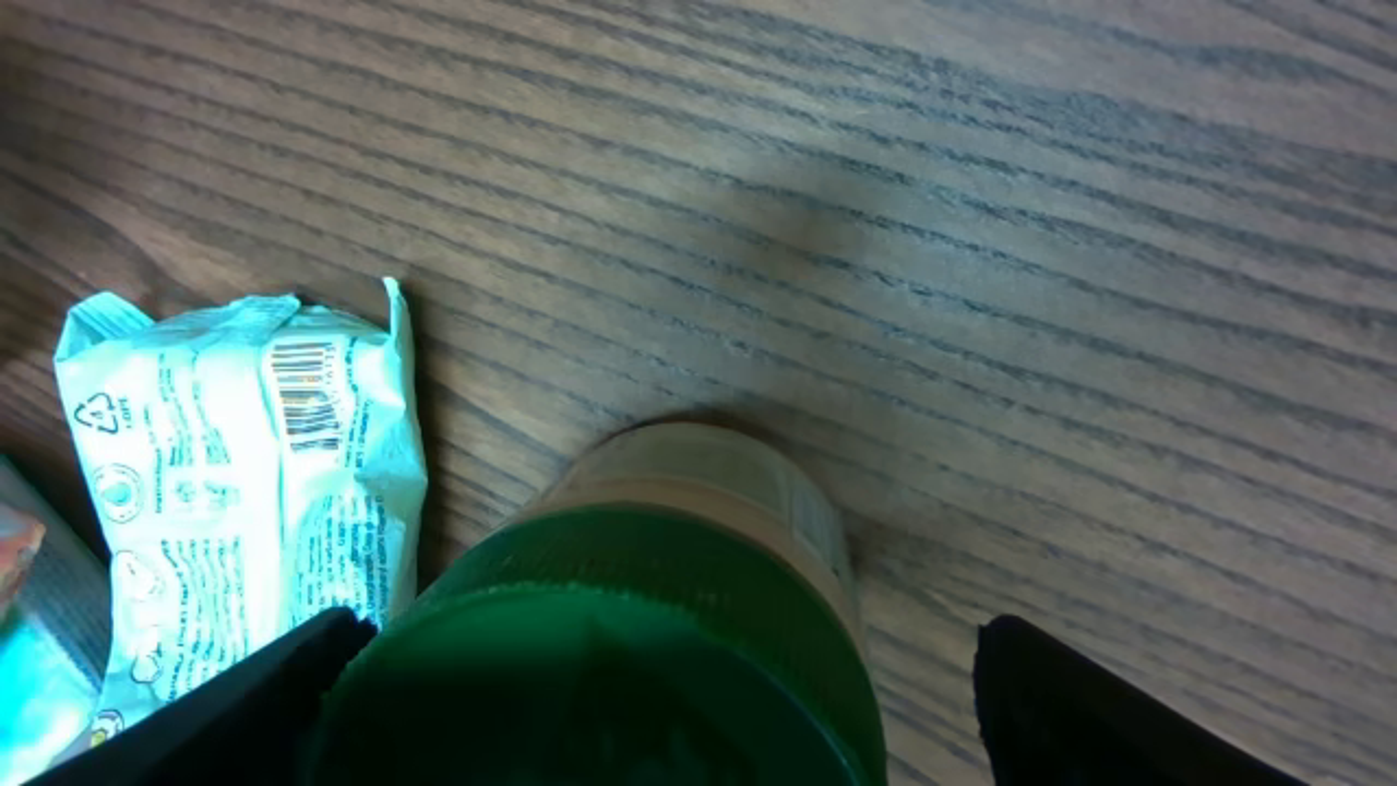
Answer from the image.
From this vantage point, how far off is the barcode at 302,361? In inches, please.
I'd estimate 5.5 inches.

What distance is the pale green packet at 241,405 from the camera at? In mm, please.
Maybe 142 millimeters.

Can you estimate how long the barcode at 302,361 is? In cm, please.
Around 2.1 centimeters long.

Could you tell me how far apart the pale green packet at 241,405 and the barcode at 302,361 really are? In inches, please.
Somewhere around 0.7 inches.

